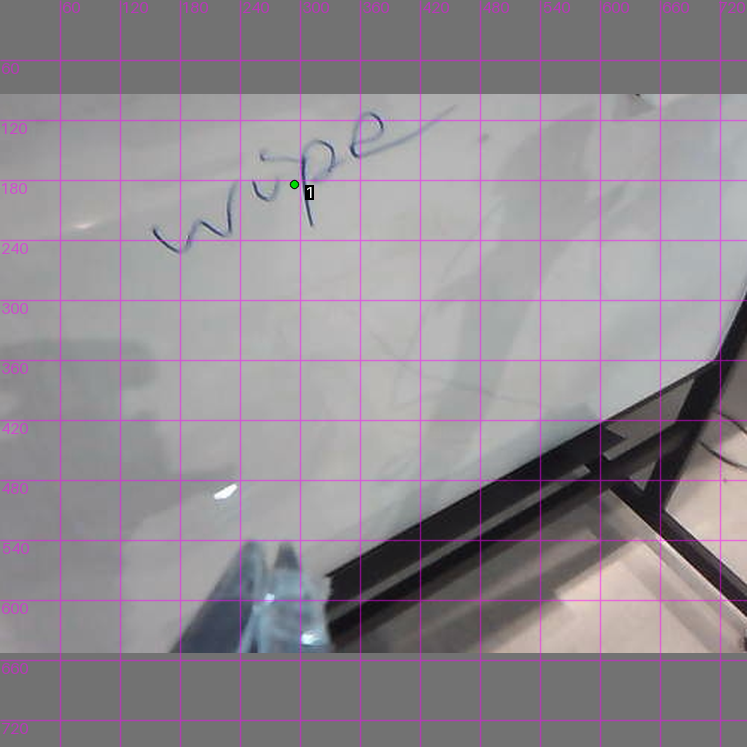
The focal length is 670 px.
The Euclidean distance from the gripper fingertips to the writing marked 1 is 13.7 inches.
